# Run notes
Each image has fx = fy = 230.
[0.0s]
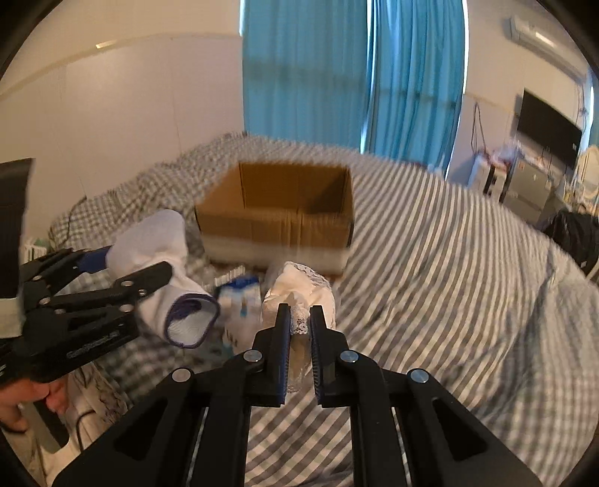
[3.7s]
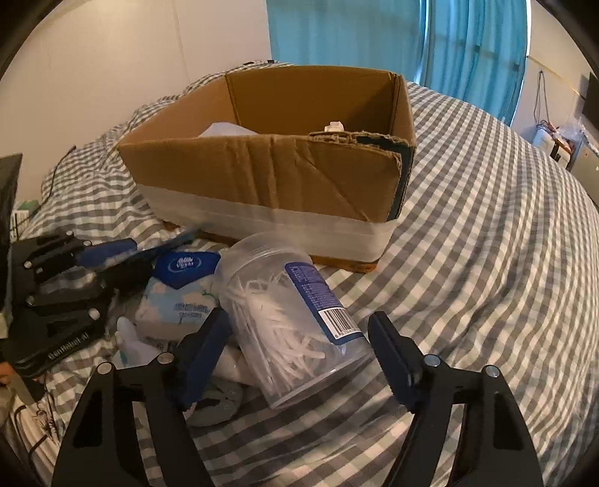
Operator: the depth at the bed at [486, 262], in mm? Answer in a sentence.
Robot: It's roughly 141 millimeters from the lens.
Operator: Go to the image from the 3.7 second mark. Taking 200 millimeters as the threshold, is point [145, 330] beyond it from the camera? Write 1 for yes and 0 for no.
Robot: 0
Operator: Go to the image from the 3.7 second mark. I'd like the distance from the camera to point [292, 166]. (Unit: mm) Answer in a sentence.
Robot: Point [292, 166] sits about 101 millimeters away.
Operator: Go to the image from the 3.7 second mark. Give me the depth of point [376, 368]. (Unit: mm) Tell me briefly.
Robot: Estimated at 119 millimeters.
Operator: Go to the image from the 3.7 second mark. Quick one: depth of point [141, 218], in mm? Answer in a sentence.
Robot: It's about 205 millimeters away.
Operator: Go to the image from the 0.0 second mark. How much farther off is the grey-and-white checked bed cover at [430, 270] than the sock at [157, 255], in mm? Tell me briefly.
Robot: Approximately 174 millimeters.
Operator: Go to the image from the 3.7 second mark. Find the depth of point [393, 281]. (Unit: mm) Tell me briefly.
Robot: Roughly 161 millimeters from the viewpoint.
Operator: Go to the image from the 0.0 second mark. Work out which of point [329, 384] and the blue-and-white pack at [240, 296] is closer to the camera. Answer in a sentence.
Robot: It looks like point [329, 384] is nearer.
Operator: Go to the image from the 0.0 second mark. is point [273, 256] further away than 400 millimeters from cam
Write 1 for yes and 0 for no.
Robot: 0
